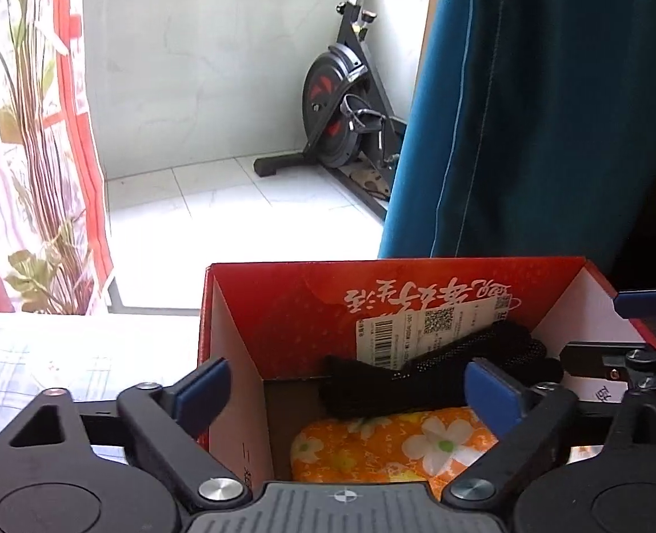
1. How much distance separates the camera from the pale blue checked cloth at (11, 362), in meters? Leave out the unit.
0.319
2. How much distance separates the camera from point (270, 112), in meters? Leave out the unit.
1.857
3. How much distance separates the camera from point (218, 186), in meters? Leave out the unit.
1.681
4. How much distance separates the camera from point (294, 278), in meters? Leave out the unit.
0.279
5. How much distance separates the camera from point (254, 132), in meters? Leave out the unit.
1.884
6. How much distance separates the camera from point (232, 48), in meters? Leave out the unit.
1.617
